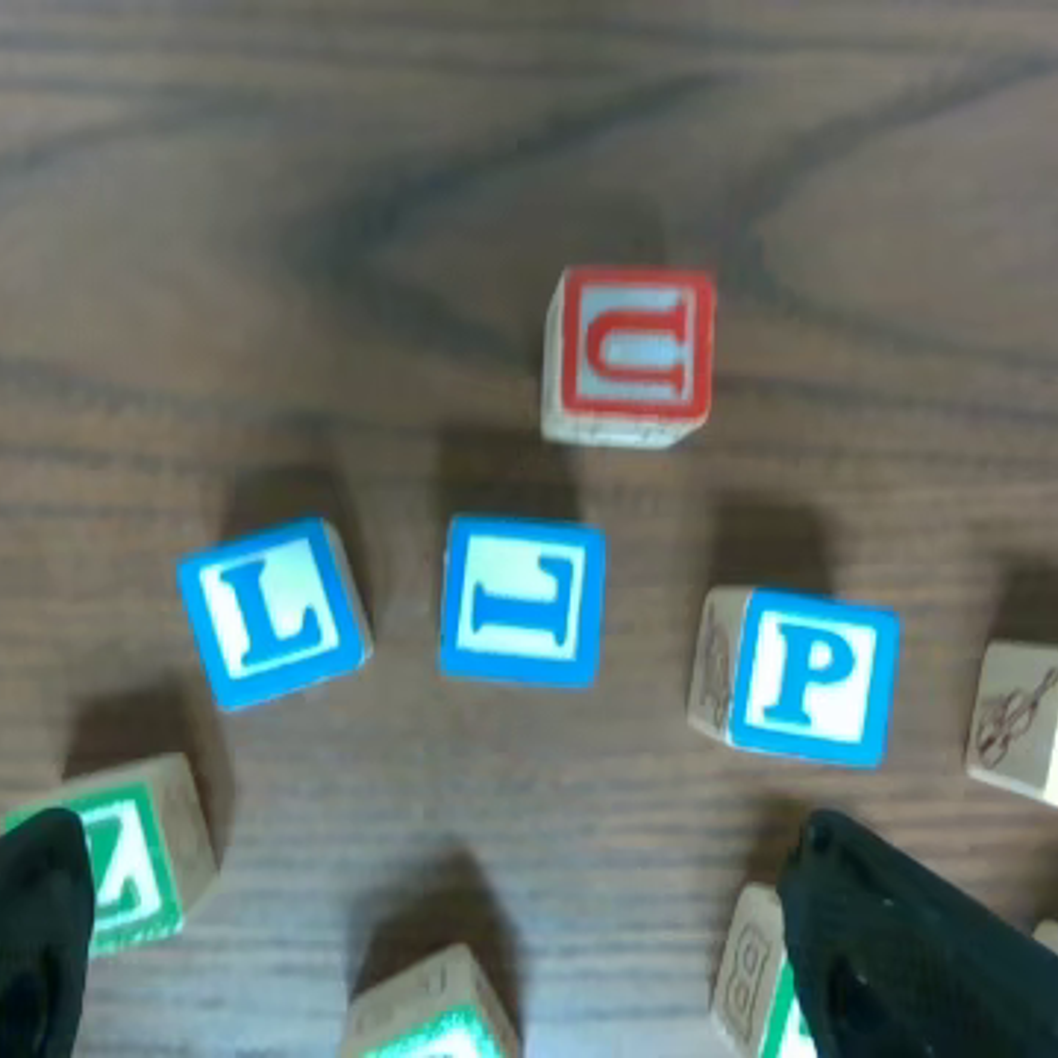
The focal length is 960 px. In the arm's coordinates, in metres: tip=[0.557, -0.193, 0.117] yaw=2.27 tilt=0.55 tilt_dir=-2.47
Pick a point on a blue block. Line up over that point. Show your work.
Blue block: at (524, 571)
Spot straight below the gripper: (415, 733)
Offset right in the picture ~ 0.020 m
Offset up in the picture ~ 0.034 m
Picture right, in the arm's axes = (cos(yaw), sin(yaw)) = (cos(2.27), sin(2.27)) = (-0.644, 0.765)
Picture up, in the arm's axes = (-sin(yaw), cos(yaw)) = (-0.765, -0.644)
Move = offset right * picture right + offset up * picture up = 0.020 * (-0.644, 0.765) + 0.034 * (-0.765, -0.644) = (-0.039, -0.007) m
New position = tip + move = (0.557, -0.193) + (-0.039, -0.007) = (0.518, -0.200) m
Length of the move = sqrt((-0.039)**2 + (-0.007)**2) = 0.040 m
Already lined up (within 0.02 m)? 0.040 >= 0.02, so no
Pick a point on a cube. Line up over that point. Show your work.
Cube: at (630, 380)
Spot straight below the gripper: (415, 733)
Offset right in the picture ~ 0.041 m
Offset up in the picture ~ 0.072 m
Picture right, in the arm's axes = (cos(yaw), sin(yaw)) = (cos(2.27), sin(2.27)) = (-0.644, 0.765)
Picture up, in the arm's axes = (-sin(yaw), cos(yaw)) = (-0.765, -0.644)
Move = offset right * picture right + offset up * picture up = 0.041 * (-0.644, 0.765) + 0.072 * (-0.765, -0.644) = (-0.081, -0.015) m
New position = tip + move = (0.557, -0.193) + (-0.081, -0.015) = (0.476, -0.208) m
Length of the move = sqrt((-0.081)**2 + (-0.015)**2) = 0.082 m
Already lined up (within 0.02 m)? 0.082 >= 0.02, so no
